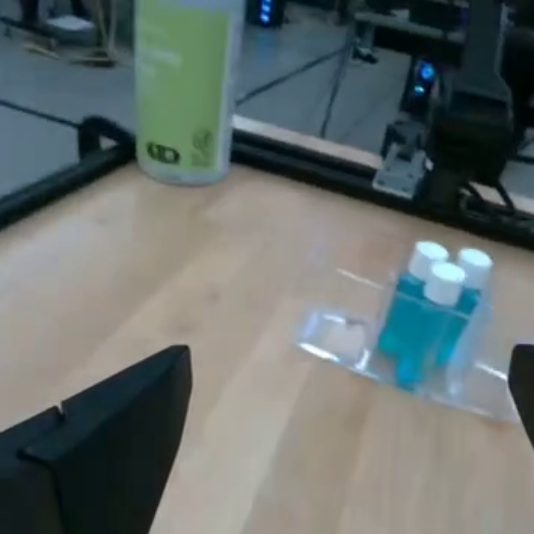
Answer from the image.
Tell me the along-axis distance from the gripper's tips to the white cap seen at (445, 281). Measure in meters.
~0.192 m

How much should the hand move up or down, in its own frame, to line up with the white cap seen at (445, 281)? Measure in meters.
down by 0.052 m

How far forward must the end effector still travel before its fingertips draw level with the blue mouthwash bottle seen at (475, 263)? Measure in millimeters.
~216 mm

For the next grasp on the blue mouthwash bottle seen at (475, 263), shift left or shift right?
right

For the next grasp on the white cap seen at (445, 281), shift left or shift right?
right

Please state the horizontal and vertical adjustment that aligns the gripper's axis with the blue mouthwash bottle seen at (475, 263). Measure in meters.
right by 0.104 m; down by 0.048 m

